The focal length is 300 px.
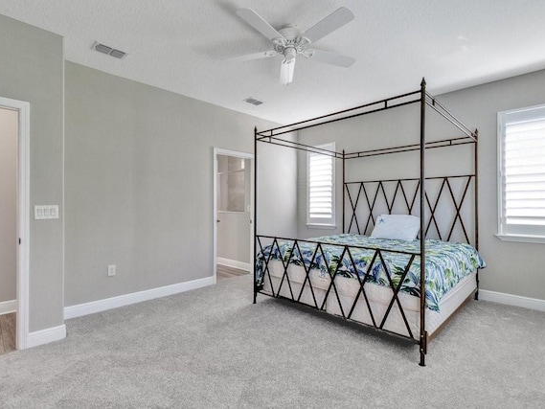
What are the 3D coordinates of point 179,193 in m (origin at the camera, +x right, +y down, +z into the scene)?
(-1.27, -0.16, 4.04)

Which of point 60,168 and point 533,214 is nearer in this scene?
point 60,168

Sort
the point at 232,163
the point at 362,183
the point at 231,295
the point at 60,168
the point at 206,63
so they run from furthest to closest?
the point at 232,163, the point at 362,183, the point at 231,295, the point at 206,63, the point at 60,168

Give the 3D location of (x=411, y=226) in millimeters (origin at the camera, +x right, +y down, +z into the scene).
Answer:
(1824, 290, 3951)

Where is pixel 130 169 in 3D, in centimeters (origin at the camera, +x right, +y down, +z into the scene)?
(-172, -43, 355)

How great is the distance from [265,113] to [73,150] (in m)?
2.86

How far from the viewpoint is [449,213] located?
4002mm

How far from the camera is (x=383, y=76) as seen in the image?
11.4 feet

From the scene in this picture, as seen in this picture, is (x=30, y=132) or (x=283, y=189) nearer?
(x=30, y=132)

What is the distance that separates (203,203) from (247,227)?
1.26 m

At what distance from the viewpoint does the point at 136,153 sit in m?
3.60

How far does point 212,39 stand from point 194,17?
1.02 ft

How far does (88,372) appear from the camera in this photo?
2077 millimetres

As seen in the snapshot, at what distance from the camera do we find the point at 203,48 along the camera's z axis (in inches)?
112

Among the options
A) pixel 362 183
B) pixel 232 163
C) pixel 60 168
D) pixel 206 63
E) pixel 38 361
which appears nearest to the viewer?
pixel 38 361

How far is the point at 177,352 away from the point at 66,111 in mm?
2685

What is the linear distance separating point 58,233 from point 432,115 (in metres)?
4.63

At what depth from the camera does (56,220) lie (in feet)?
8.56

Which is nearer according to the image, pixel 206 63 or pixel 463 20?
pixel 463 20

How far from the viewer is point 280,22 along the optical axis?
2.45 meters

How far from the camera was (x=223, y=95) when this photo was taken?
160 inches

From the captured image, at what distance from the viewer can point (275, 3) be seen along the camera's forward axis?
2236mm

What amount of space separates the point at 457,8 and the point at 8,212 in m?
4.86
